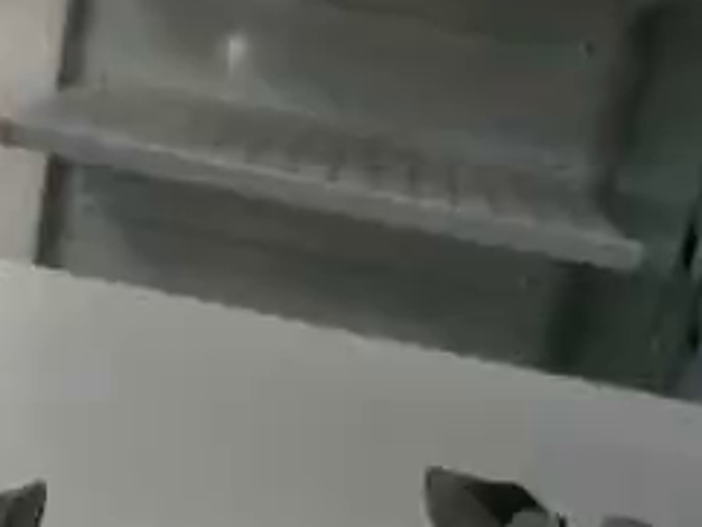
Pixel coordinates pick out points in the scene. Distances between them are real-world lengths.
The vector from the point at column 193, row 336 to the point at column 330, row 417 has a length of 11.3cm.
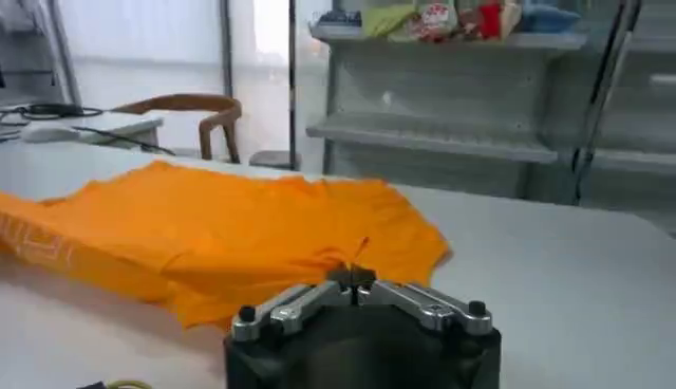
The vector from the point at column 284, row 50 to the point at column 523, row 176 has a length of 135.7cm.
